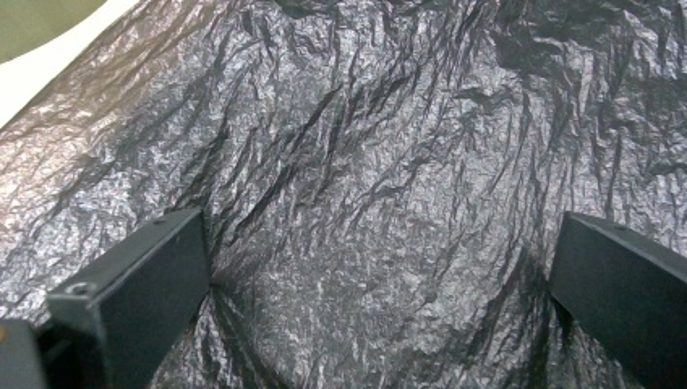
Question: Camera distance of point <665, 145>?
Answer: About 117 mm.

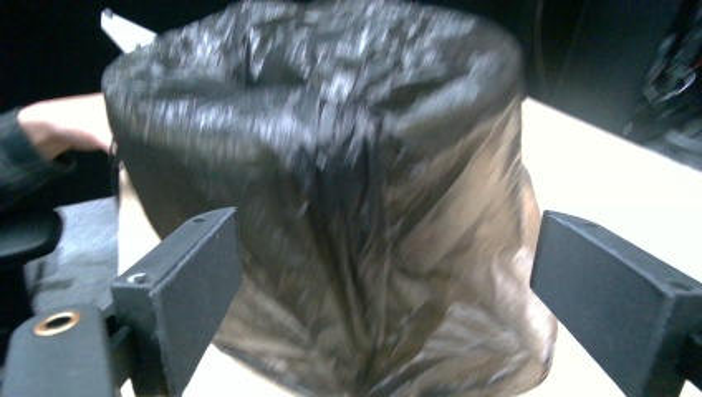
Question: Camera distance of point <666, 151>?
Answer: About 1583 mm.

